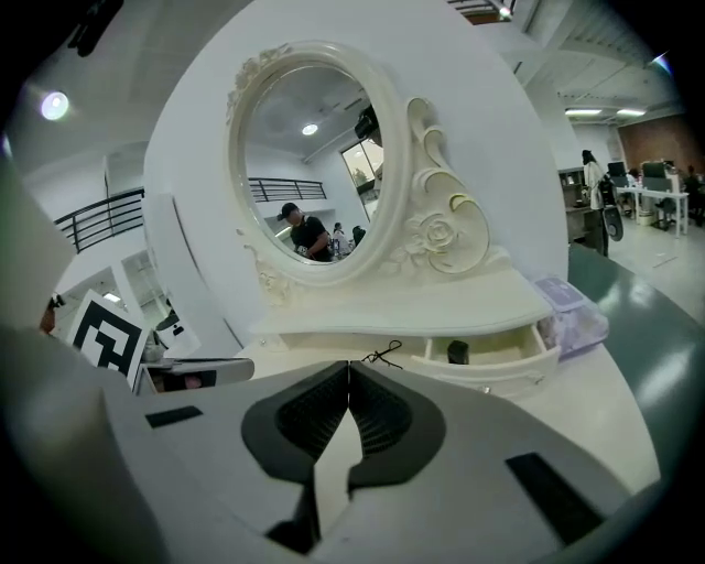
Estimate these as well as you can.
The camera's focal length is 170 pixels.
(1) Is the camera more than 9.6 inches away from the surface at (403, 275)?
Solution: Yes.
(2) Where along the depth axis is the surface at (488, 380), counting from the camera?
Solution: 5.2 inches.
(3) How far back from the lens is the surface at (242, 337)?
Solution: 41.4 inches.
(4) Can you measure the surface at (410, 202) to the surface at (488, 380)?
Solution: 10.9 inches.
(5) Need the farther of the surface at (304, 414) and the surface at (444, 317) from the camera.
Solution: The surface at (444, 317).
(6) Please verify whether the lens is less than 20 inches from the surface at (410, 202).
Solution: Yes.
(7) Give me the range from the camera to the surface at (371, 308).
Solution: 12.8 inches.
